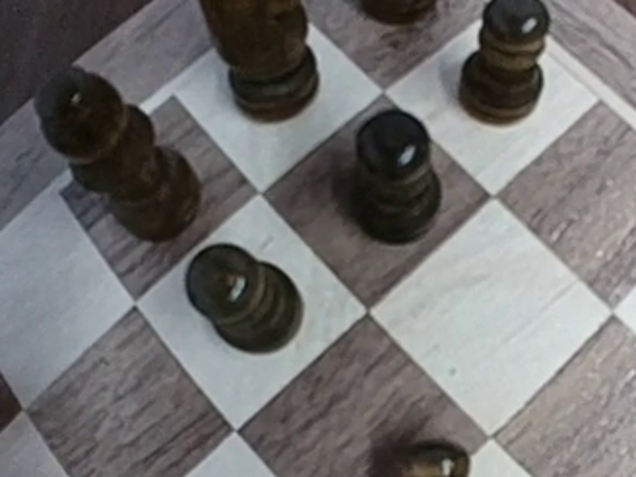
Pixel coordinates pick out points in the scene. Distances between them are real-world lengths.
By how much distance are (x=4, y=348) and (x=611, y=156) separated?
0.403 feet

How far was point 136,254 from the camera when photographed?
0.120 metres

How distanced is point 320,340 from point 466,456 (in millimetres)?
32

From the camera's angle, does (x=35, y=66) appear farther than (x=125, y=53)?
Yes

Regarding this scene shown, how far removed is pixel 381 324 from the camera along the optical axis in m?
0.110

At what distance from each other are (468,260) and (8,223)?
92mm

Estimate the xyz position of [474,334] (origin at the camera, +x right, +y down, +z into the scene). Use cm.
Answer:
(2.6, 1.6, 10.7)

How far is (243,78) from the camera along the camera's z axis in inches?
4.46

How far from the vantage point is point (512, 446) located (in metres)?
0.100

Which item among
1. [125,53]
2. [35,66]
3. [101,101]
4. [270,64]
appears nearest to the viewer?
[101,101]

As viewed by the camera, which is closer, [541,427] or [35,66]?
[541,427]

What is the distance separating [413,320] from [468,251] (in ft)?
0.051

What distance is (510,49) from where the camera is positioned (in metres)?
0.098

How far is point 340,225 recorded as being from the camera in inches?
4.58

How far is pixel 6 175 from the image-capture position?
130 millimetres

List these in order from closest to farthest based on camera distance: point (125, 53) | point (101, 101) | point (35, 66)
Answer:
1. point (101, 101)
2. point (125, 53)
3. point (35, 66)

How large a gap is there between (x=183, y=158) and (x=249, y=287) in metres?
0.040

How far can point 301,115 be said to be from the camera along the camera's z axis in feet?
0.408

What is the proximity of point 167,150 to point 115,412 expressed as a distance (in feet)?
0.155

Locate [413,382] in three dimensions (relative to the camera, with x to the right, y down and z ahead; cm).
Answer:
(1.6, 2.4, 10.6)

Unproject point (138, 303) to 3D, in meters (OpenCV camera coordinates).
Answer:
(-0.033, 0.012, 0.117)

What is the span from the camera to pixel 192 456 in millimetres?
108

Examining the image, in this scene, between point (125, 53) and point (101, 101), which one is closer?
point (101, 101)
